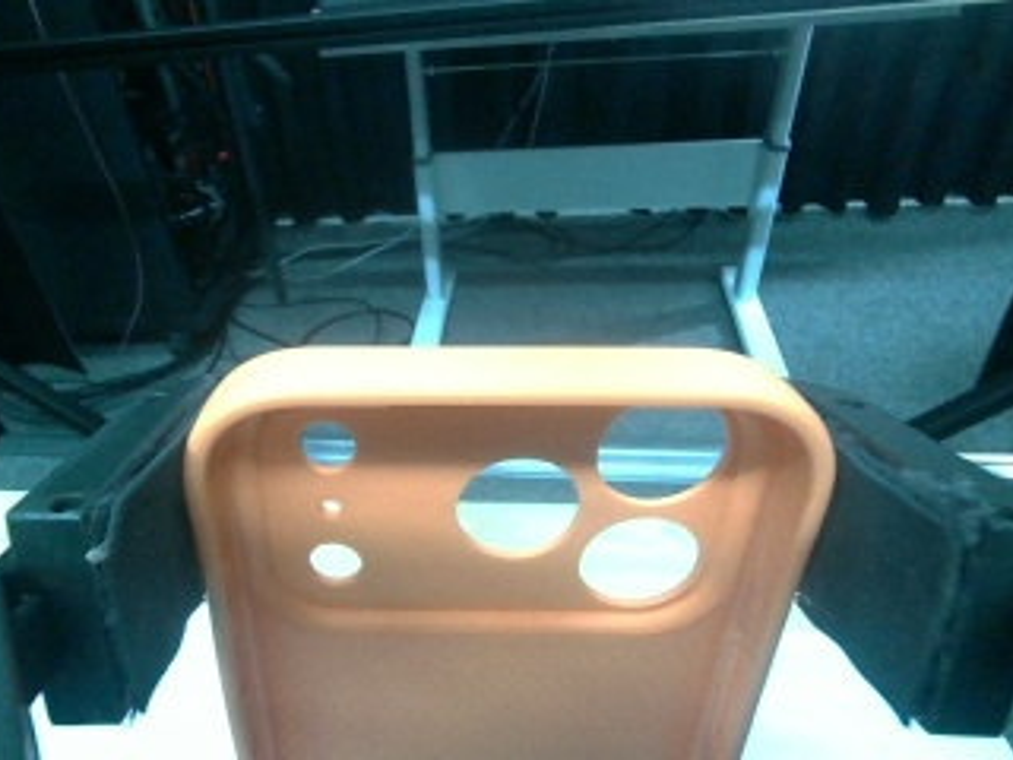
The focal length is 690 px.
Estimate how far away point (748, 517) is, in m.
0.09
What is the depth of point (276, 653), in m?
0.10
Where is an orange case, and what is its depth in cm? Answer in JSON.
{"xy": [457, 657], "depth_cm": 9.6}
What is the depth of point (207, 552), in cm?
8.3
